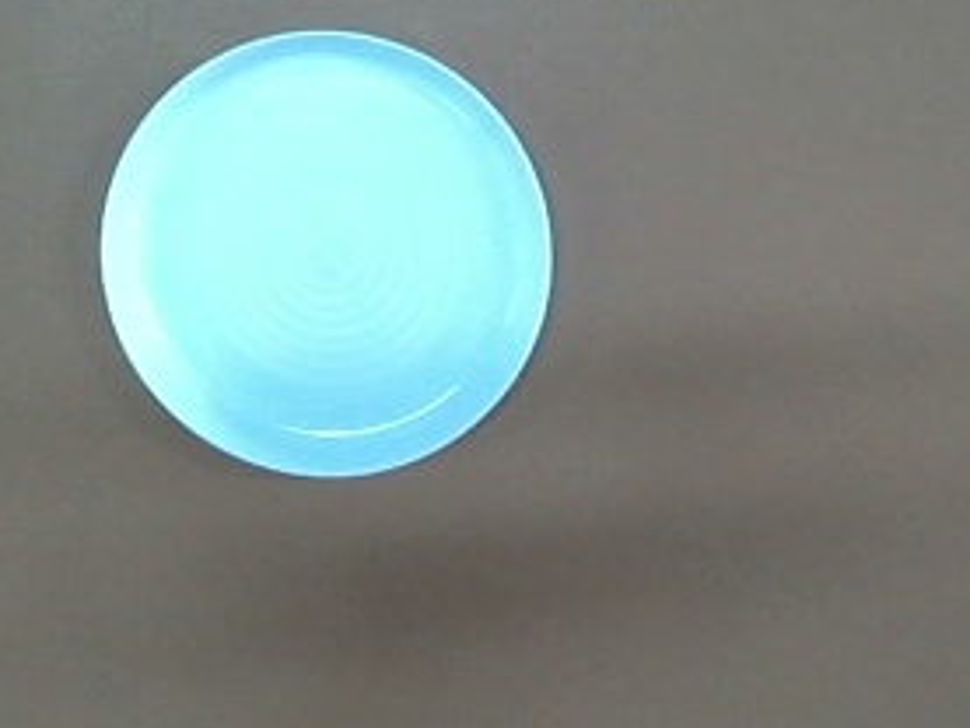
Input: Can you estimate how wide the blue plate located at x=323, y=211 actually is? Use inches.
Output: around 7.3 inches
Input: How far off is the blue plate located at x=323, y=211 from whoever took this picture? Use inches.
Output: around 22.3 inches
